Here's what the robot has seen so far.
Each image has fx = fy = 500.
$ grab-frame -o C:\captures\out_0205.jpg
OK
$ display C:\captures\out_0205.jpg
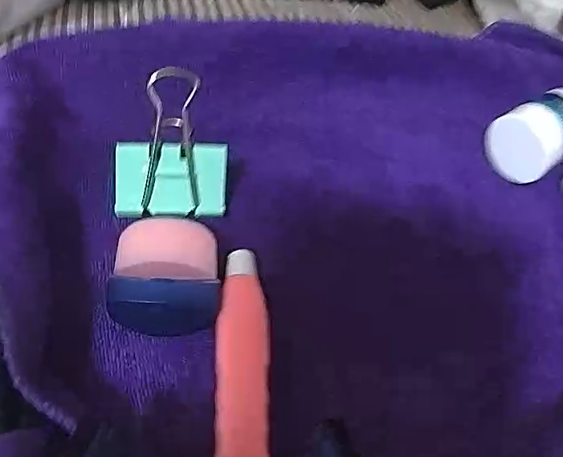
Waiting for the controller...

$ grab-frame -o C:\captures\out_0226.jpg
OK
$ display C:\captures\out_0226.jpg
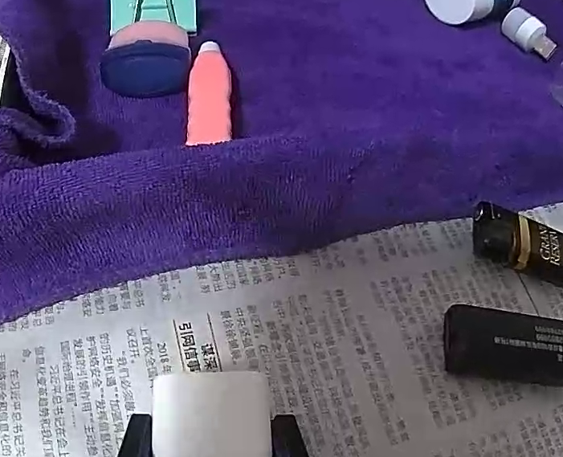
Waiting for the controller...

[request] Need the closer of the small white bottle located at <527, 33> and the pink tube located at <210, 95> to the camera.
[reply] pink tube
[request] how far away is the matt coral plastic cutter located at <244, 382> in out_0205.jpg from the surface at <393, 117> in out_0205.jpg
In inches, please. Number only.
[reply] 6.4
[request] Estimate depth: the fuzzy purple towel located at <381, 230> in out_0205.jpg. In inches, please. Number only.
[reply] 7.9
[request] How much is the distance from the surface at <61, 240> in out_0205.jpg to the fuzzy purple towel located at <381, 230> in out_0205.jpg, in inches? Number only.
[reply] 4.9
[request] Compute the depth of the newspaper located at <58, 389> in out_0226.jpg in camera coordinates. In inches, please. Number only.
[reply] 4.7
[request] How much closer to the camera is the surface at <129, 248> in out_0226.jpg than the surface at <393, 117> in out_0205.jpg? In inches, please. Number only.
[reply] 4.3
